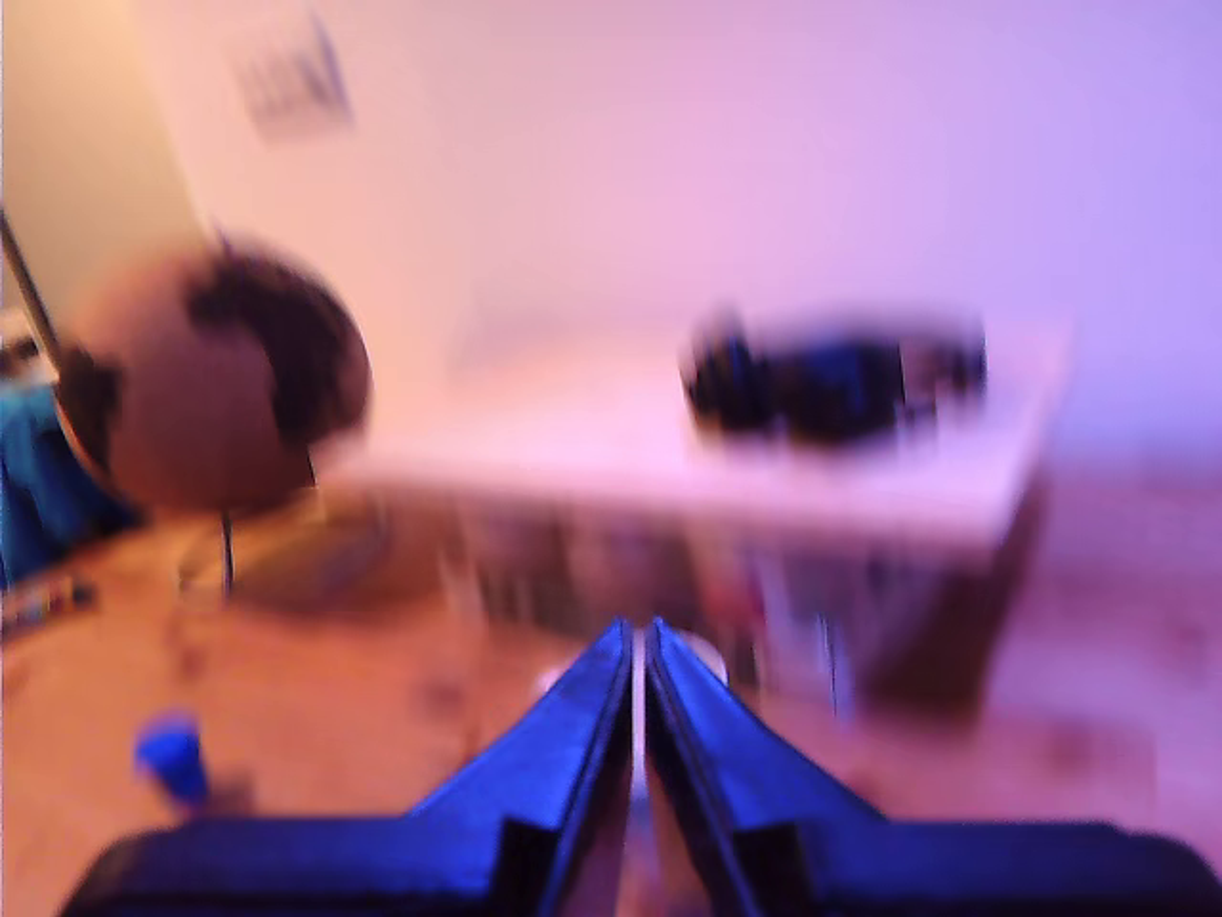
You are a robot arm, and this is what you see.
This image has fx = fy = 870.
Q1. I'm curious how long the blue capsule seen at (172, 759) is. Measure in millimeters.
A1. 49 mm

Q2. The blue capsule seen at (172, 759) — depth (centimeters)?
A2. 49.6 cm

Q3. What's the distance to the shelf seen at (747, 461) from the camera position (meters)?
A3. 0.486 m

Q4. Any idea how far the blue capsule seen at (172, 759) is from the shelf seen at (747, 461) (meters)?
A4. 0.367 m

